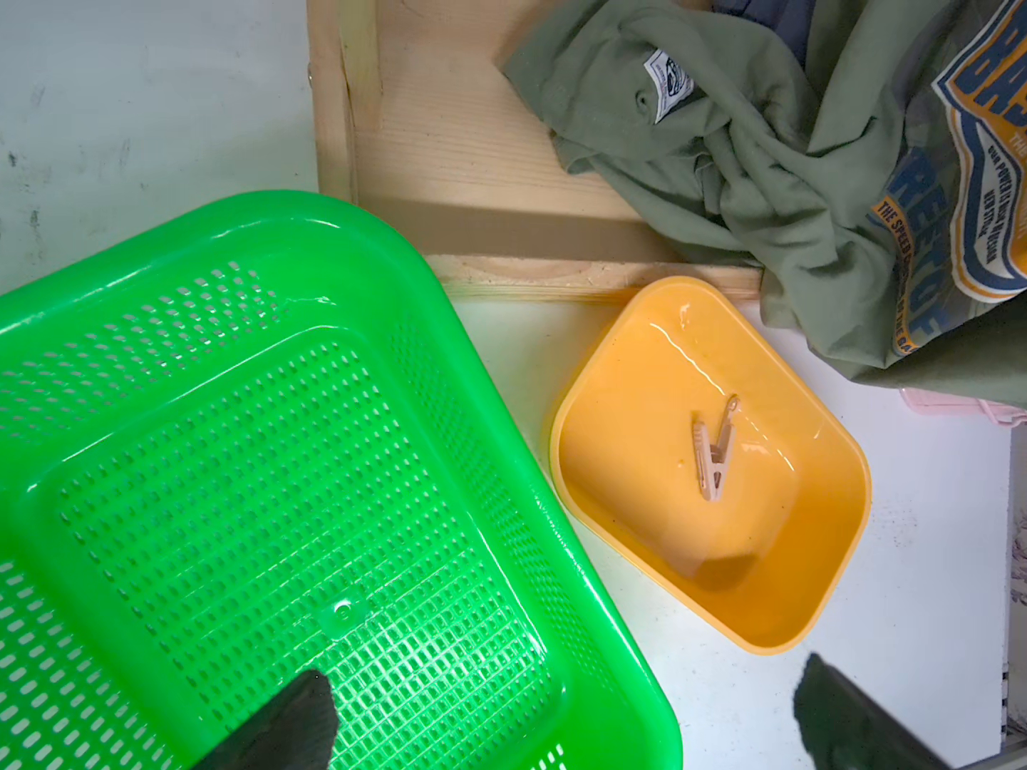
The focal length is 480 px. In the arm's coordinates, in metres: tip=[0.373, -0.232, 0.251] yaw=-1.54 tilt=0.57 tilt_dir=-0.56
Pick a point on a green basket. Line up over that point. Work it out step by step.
Green basket: at (264, 206)
Where the gripper would land: (450, 502)
Offset right in the image ≈ -0.084 m
Offset up in the image ≈ 0.133 m
Image right, in the arm's axes = (cos(yaw), sin(yaw)) = (cos(-1.54), sin(-1.54)) = (0.031, -1.000)
Image up, in the arm's axes = (-sin(yaw), cos(yaw)) = (1.000, 0.031)
Move = offset right · image right + offset up · image up = -0.084 · (0.031, -1.000) + 0.133 · (1.000, 0.031) = (0.130, 0.088) m
Goal = tip + move = (0.373, -0.232) + (0.130, 0.088) = (0.503, -0.144) m
Distance to move = √(0.130² + 0.088²) = 0.157 m
Lined up before moving (within 0.02 m)? 0.157 ≥ 0.02, so no
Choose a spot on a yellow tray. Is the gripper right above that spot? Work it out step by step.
Yellow tray: at (632, 383)
Where the gripper would land: (450, 502)
Offset right in the image ≈ 0.133 m
Offset up in the image ≈ 0.076 m
Image right, in the arm's axes = (cos(yaw), sin(yaw)) = (cos(-1.54), sin(-1.54)) = (0.031, -1.000)
Image up, in the arm's axes = (-sin(yaw), cos(yaw)) = (1.000, 0.031)
Move = offset right · image right + offset up · image up = 0.133 · (0.031, -1.000) + 0.076 · (1.000, 0.031) = (0.080, -0.131) m
Goal = tip + move = (0.373, -0.232) + (0.080, -0.131) = (0.453, -0.363) m
Distance to move = √(0.080² + (-0.131)²) = 0.153 m
Lined up (within 0.02 m)? 0.153 ≥ 0.02, so no
